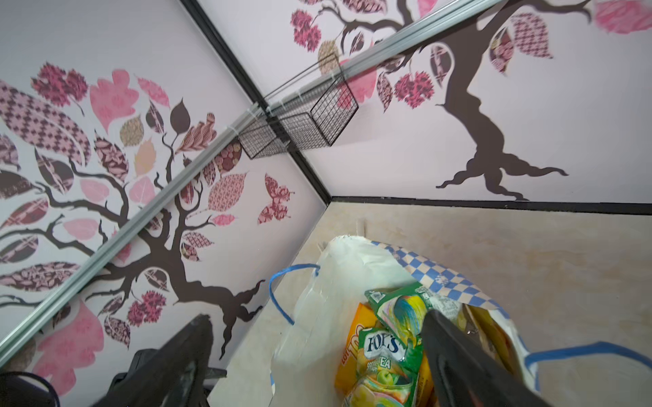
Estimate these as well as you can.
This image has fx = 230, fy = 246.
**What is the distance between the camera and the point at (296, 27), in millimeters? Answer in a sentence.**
In camera coordinates, the point at (296, 27) has a depth of 546mm.

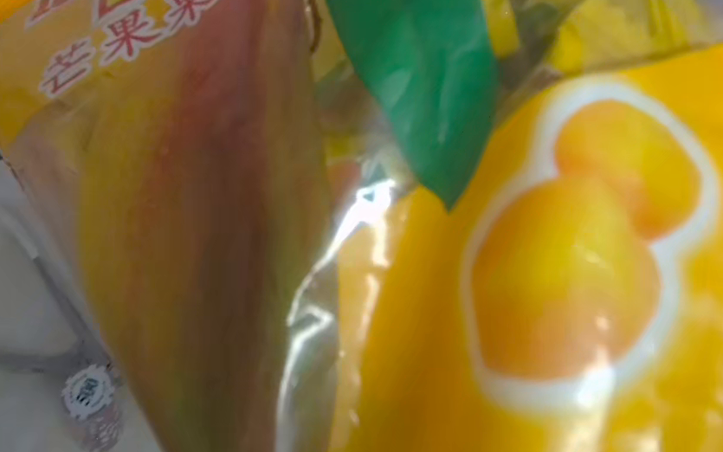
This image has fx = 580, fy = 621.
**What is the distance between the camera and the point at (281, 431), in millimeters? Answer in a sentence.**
In camera coordinates, the point at (281, 431) has a depth of 62mm.

